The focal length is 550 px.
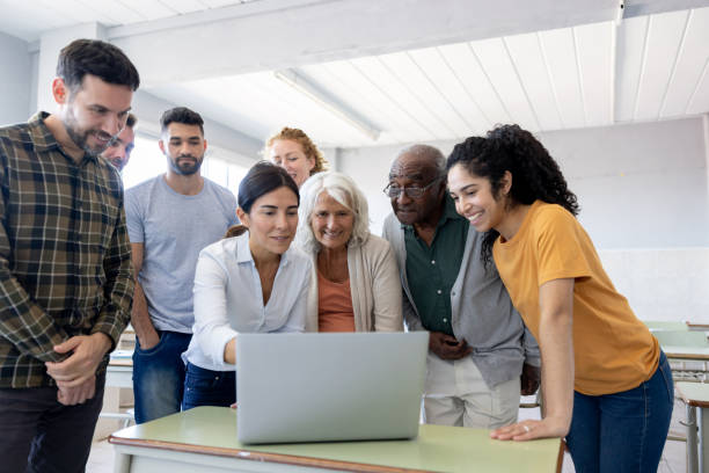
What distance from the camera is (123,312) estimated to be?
149 cm

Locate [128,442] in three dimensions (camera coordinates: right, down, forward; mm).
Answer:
(-477, 433, 1152)

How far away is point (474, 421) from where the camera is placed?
1.74 metres

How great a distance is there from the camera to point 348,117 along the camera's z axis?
227 inches

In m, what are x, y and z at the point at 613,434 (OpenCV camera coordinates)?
(0.67, 0.51, 1.41)

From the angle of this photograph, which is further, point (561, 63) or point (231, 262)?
point (561, 63)

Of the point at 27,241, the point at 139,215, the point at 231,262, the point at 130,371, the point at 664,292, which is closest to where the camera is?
the point at 27,241

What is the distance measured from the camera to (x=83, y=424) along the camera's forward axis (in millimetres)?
1406

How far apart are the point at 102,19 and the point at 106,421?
107 inches

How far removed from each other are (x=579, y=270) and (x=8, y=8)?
3.89 m

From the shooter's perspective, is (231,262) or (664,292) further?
(664,292)

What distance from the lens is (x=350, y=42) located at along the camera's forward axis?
3217 mm

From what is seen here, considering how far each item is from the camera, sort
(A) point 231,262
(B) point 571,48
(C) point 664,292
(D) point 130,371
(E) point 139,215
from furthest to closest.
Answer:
(C) point 664,292, (B) point 571,48, (D) point 130,371, (E) point 139,215, (A) point 231,262

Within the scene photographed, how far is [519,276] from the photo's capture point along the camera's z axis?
1431 millimetres

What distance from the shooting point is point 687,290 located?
5.90 meters

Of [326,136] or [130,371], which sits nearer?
[130,371]

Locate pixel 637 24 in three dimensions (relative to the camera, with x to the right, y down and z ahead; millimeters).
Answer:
(1963, -1465, 3795)

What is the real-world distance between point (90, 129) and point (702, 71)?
5021 millimetres

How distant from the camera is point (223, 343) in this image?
133 cm

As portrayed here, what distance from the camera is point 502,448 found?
3.65 ft

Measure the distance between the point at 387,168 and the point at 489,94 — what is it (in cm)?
247

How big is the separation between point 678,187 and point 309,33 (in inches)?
190

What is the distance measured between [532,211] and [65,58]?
4.00 ft
